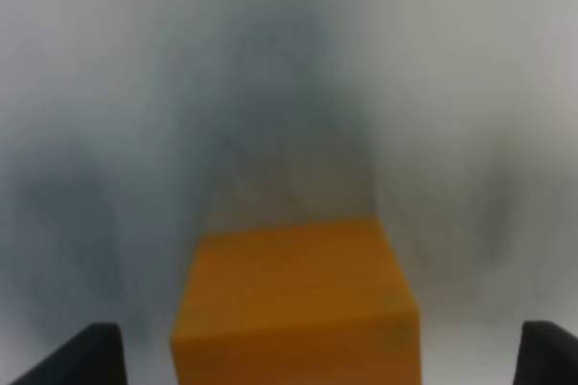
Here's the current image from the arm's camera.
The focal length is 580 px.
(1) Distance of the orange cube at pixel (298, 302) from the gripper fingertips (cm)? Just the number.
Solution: 1.9
